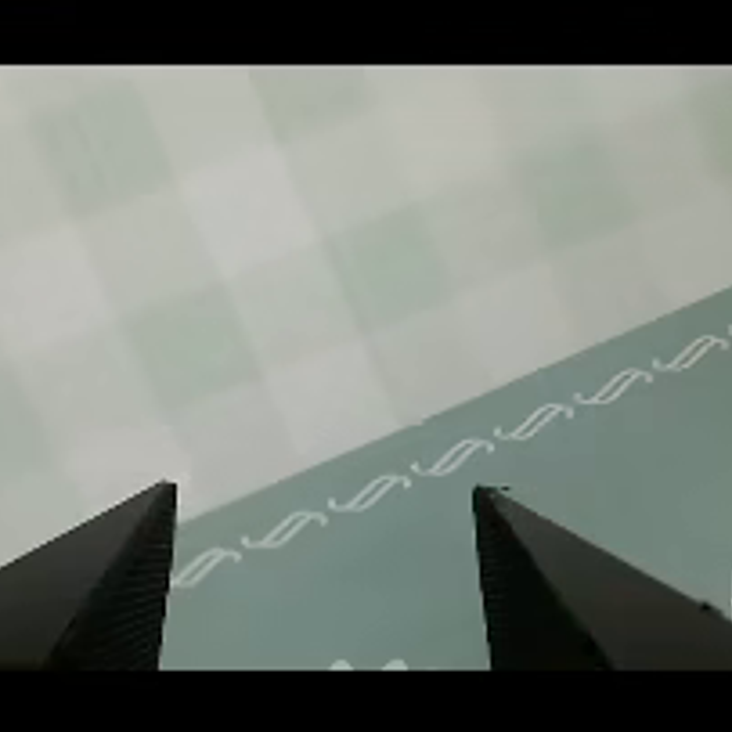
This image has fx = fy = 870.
<question>How far is the spot at [560, 481] to the spot at [416, 456]? Use centimeters. Roughly is fine.</question>
<answer>Approximately 6 centimetres.</answer>
<question>distance camera the spot at [636, 358]
Use centimeters. Roughly is fine.</question>
<answer>Approximately 34 centimetres.</answer>
<question>Could you work out the distance between the spot at [84, 160] and the spot at [636, 358]? Use centimeters. Roughly is fine.</question>
<answer>Approximately 22 centimetres.</answer>
<question>Tell me how far it is between the spot at [66, 448] and the spot at [528, 355]. Use centimeters. Roughly is fine.</question>
<answer>Approximately 17 centimetres.</answer>
<question>Could you estimate how far the spot at [84, 160] is from the camera? Use centimeters. Roughly is fine.</question>
<answer>Approximately 29 centimetres.</answer>
<question>distance camera the spot at [416, 456]
Use centimeters. Roughly is fine.</question>
<answer>Approximately 32 centimetres.</answer>
